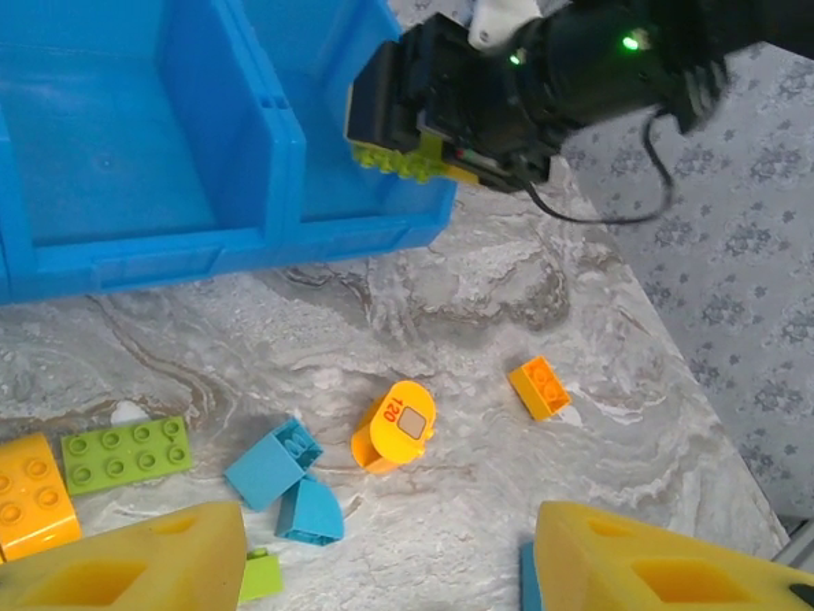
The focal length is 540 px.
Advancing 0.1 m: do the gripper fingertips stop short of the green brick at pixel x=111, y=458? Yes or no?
yes
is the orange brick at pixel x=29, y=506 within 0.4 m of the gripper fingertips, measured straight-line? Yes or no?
yes
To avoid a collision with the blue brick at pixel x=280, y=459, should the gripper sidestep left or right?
right
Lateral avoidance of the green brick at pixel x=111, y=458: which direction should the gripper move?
right
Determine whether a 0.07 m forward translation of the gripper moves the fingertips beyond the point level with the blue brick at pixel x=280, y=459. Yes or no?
no
